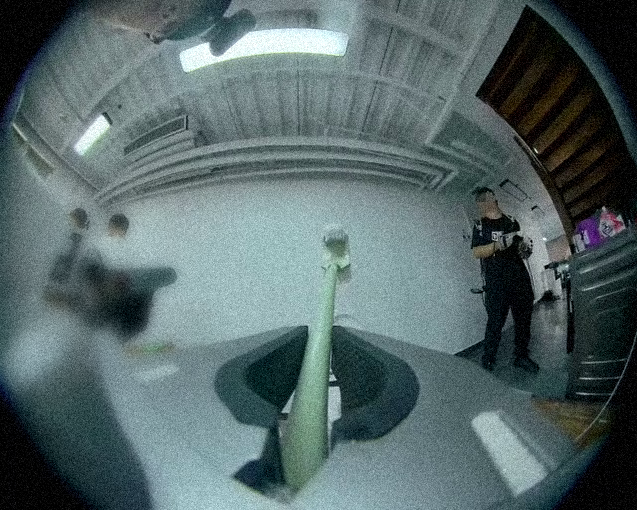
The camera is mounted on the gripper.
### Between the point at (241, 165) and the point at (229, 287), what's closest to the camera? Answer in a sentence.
Between the point at (229, 287) and the point at (241, 165), the nearer to the camera turns out to be the point at (229, 287).

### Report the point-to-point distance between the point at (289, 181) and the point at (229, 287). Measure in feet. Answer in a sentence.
Measured point to point, the point at (289, 181) and the point at (229, 287) are 4.4 ft apart.

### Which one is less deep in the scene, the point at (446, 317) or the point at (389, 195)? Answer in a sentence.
Of the two, the point at (446, 317) and the point at (389, 195), the one nearest the camera is the point at (446, 317).

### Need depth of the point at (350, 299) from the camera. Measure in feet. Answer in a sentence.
The point at (350, 299) has a depth from the camera of 4.2 ft.

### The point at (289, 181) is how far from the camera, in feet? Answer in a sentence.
The distance between the lens and the point at (289, 181) is 5.5 ft.

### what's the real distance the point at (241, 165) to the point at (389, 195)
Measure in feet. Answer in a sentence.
The point at (241, 165) and the point at (389, 195) are 6.2 ft apart.

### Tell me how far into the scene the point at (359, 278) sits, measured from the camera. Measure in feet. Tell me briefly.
The point at (359, 278) is at a depth of 4.4 ft.

